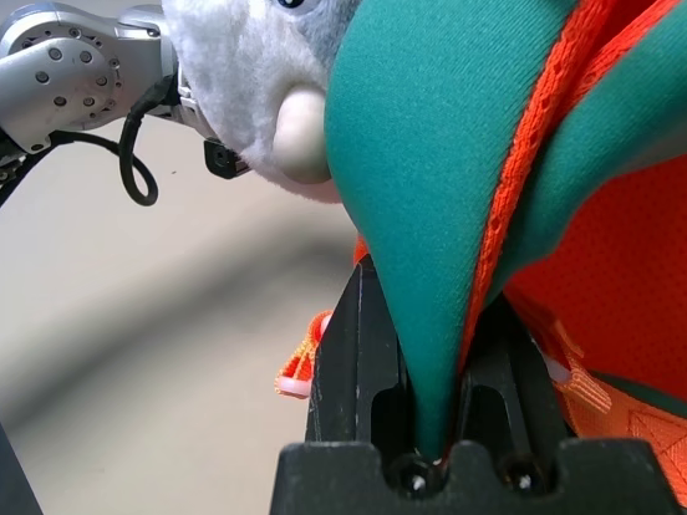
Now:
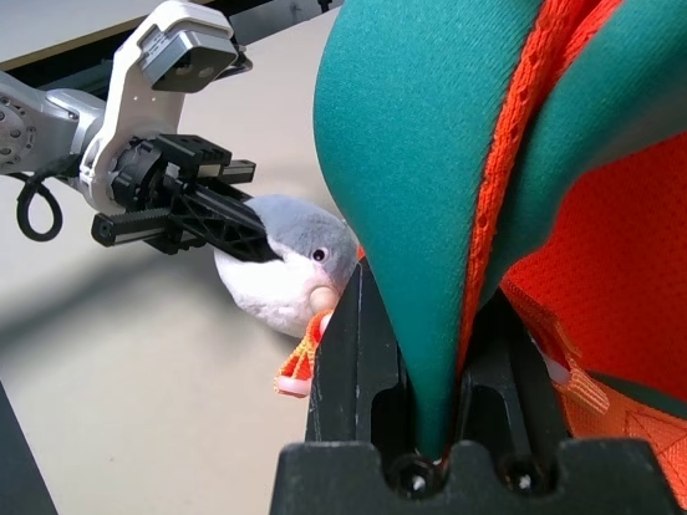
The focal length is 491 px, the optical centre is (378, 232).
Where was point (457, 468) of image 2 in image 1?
on the gripper
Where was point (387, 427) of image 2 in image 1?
on the gripper
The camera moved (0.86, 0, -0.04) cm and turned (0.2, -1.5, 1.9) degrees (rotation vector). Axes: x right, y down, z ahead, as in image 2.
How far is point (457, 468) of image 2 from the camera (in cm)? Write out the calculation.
Same point in image 1: it moves with the camera, so can't triangulate
Depth by eye ≈ 6.4 cm
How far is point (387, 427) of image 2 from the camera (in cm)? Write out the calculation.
Same point in image 1: it moves with the camera, so can't triangulate
Depth by eye ≈ 8.2 cm
